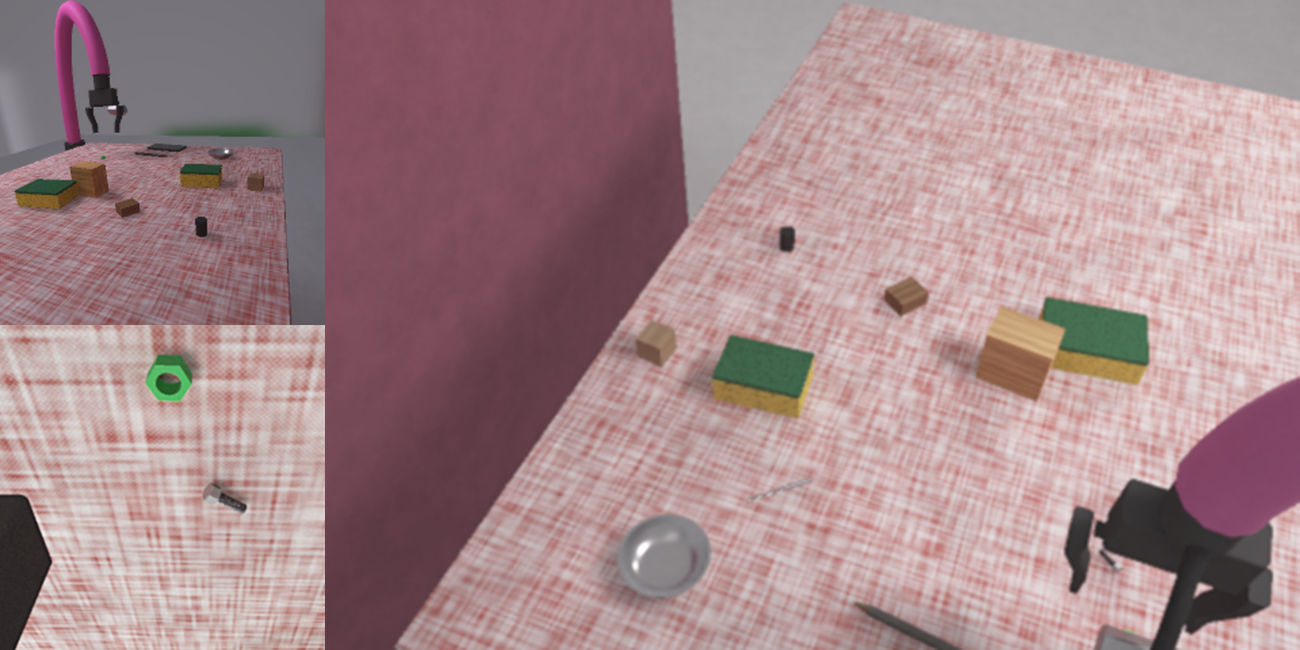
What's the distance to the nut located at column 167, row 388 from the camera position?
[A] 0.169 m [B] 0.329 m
[A] 0.169 m

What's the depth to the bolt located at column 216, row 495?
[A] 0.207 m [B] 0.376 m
[A] 0.207 m

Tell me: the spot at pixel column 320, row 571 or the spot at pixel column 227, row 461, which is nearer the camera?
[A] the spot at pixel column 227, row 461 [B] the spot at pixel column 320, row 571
[A] the spot at pixel column 227, row 461

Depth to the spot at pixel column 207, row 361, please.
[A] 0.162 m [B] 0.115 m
[A] 0.162 m

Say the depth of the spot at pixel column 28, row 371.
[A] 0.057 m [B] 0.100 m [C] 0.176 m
[C] 0.176 m

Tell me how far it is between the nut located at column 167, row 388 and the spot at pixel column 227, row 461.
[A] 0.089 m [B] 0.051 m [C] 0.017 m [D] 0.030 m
[B] 0.051 m

